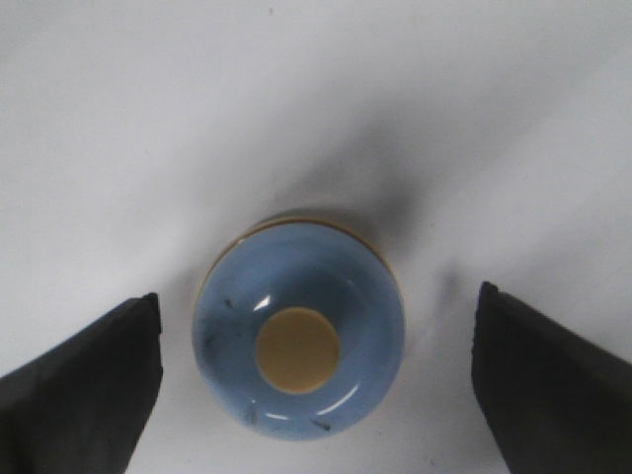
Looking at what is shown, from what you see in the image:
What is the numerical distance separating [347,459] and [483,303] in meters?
0.078

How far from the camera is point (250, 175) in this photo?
0.502 ft

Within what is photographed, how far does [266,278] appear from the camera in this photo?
4.93 inches

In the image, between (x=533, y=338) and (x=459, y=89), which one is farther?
(x=459, y=89)

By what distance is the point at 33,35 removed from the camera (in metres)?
0.152

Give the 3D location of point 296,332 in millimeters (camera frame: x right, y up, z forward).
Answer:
(-5, -28, 116)

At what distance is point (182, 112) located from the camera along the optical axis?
15.3 centimetres

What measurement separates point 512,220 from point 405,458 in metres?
0.082

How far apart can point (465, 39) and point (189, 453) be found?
0.156 metres

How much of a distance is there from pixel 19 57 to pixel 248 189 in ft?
0.268

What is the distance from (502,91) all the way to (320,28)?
0.201ft

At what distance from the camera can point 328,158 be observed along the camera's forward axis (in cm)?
15.4

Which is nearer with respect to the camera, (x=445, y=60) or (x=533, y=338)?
(x=533, y=338)

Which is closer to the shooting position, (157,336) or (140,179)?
(157,336)

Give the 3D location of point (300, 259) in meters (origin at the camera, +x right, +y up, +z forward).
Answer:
(-0.004, -0.012, 0.128)

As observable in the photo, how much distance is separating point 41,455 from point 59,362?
0.042 feet

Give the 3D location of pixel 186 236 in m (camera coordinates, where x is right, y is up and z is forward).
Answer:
(-0.041, -0.007, 0.152)

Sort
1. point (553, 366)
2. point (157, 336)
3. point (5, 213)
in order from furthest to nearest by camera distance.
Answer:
point (5, 213) > point (157, 336) > point (553, 366)

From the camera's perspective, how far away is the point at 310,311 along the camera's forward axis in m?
0.117

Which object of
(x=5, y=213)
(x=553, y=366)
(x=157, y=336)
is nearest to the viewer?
(x=553, y=366)

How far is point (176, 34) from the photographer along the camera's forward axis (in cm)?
15.3

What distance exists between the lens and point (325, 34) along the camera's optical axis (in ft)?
0.506

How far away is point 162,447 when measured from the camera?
0.150 m
